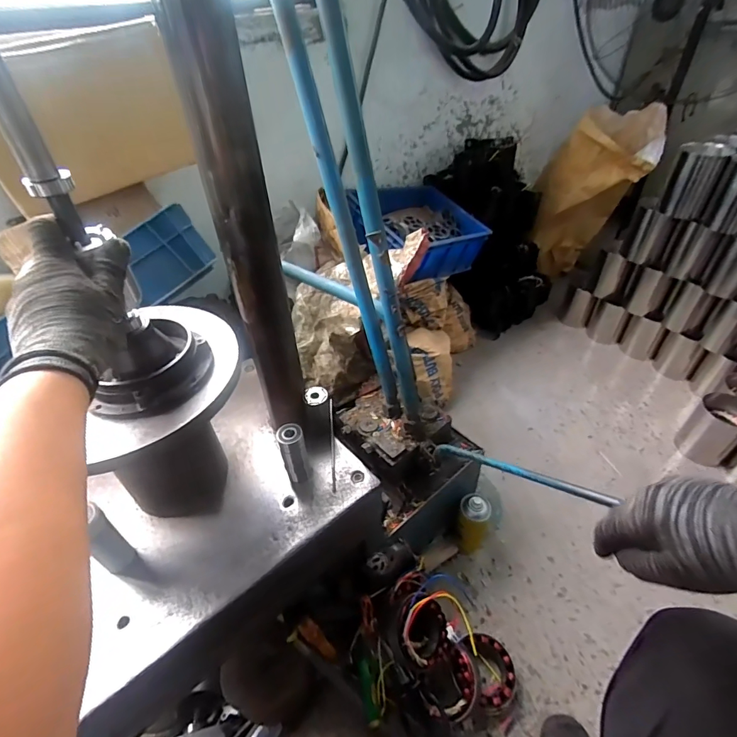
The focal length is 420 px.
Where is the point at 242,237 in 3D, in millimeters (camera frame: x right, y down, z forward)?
(-139, -145, 465)

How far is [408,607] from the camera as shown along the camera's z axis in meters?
0.732

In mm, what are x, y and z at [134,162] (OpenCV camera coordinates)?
(-397, -349, 714)

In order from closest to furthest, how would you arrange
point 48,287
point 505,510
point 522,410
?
point 48,287
point 505,510
point 522,410

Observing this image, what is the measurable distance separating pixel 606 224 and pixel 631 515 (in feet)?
5.907

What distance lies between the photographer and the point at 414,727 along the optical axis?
2.416ft

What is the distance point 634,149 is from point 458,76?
0.776m

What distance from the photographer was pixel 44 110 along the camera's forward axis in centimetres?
61.9

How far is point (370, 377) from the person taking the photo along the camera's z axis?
889mm

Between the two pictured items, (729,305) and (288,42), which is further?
(729,305)

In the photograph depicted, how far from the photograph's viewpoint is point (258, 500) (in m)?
0.593

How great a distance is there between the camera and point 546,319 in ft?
5.179

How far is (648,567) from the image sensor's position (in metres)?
0.347

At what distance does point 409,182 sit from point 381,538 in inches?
45.10

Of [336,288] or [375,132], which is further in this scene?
[375,132]

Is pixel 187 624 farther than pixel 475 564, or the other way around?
pixel 475 564

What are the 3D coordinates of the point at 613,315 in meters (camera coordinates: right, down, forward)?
(0.824, -0.179, 1.417)

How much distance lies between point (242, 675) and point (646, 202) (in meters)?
1.521

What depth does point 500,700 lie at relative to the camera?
73.5 centimetres

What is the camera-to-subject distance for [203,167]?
0.418 meters

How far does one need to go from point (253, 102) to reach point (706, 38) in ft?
4.800

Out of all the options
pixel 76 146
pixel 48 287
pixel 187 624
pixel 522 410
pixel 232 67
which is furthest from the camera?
pixel 522 410

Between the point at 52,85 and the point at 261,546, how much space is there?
0.718 meters
